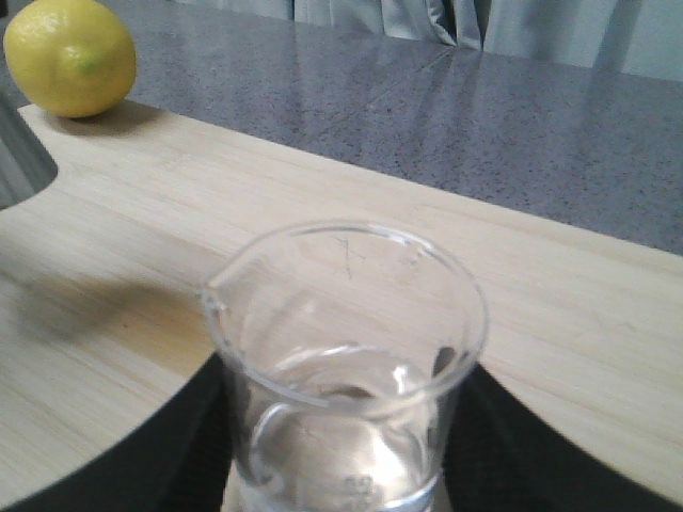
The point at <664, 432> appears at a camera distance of 5.5 inches.
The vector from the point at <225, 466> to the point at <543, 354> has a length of 4.2 inches.
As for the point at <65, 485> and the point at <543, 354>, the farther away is the point at <543, 354>.
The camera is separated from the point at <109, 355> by 6.3 inches.
